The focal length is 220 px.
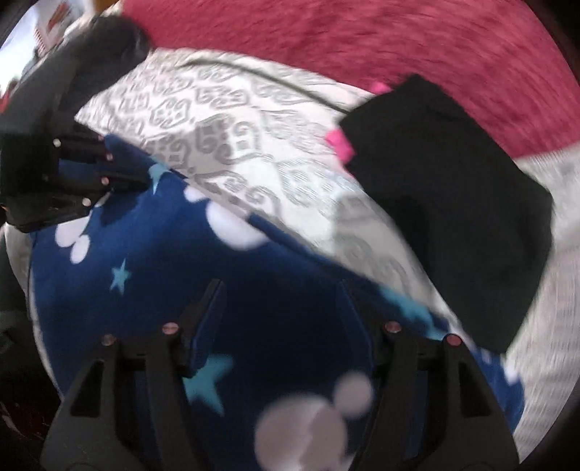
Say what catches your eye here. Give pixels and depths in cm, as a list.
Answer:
- pants (145, 272): 15.2 cm

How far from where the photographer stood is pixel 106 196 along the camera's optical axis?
186mm

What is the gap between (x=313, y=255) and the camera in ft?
0.533

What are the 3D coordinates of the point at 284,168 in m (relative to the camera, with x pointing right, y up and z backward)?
(0.002, 0.066, -0.229)

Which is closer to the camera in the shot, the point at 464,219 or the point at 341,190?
the point at 464,219

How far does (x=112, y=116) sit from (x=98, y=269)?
0.351 m

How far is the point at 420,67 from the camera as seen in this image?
0.190m

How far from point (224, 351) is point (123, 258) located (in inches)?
4.67

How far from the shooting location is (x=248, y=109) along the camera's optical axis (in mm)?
266

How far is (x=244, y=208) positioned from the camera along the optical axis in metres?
0.213

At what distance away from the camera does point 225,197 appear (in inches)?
8.62

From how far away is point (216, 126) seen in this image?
0.257 metres

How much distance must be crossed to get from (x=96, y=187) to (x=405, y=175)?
0.274 meters

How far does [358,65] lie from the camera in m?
0.241

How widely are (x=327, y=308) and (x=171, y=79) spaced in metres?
0.483

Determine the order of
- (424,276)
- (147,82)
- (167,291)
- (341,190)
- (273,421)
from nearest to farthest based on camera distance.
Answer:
(273,421), (167,291), (424,276), (341,190), (147,82)

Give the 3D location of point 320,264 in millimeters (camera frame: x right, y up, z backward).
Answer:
(28, -24, -158)

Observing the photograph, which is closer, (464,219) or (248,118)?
(464,219)
